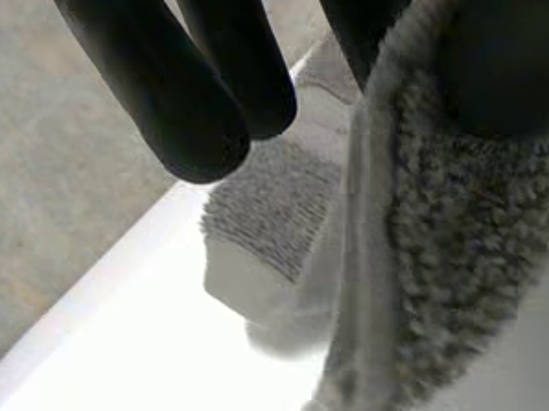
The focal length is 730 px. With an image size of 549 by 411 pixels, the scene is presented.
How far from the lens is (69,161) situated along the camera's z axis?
0.650m

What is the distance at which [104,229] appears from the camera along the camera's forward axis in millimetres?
668

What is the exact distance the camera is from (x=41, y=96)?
0.633 metres

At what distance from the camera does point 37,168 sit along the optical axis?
0.647 meters

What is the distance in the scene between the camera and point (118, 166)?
2.156 ft

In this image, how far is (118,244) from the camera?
0.666 m
